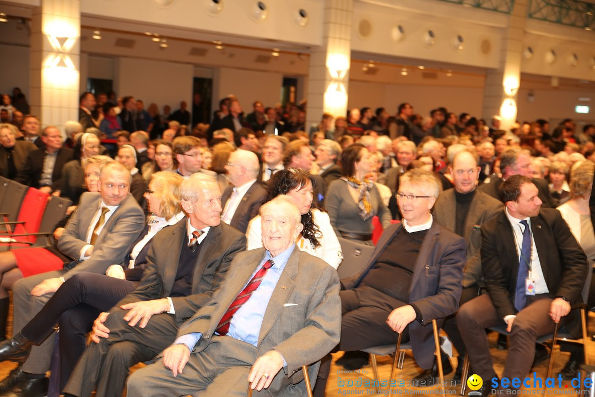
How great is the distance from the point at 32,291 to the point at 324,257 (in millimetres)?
1889

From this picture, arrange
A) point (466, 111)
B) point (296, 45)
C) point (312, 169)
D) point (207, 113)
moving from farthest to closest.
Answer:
point (466, 111) > point (207, 113) > point (296, 45) > point (312, 169)

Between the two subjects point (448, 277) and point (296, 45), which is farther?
point (296, 45)

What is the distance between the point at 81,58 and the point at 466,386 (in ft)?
48.8

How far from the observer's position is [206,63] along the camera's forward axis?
1831 centimetres

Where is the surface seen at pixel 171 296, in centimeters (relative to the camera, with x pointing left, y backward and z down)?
(72, -340, 55)

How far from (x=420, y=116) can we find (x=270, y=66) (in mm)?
7502

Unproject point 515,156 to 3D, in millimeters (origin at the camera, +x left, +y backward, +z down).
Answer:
(-1879, -5160, -363)

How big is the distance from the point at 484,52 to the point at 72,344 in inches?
542

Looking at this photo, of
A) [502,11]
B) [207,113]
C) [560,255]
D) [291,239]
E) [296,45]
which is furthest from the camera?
[207,113]

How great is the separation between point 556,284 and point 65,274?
324 centimetres

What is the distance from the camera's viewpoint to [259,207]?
4.73 metres

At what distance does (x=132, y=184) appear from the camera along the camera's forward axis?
19.1 ft

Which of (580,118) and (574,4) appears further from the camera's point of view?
(580,118)

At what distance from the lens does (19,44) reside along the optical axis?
1551cm

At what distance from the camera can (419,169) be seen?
3.94 meters

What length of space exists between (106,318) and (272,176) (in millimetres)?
1434

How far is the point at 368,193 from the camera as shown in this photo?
536 centimetres

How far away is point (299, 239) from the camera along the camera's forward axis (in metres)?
3.94

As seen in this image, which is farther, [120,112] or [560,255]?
[120,112]

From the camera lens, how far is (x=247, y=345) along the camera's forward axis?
2.90 meters

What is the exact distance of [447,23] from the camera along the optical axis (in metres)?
14.1

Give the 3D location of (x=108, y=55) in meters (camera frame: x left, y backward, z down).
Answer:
(5.36, -16.98, -4.03)
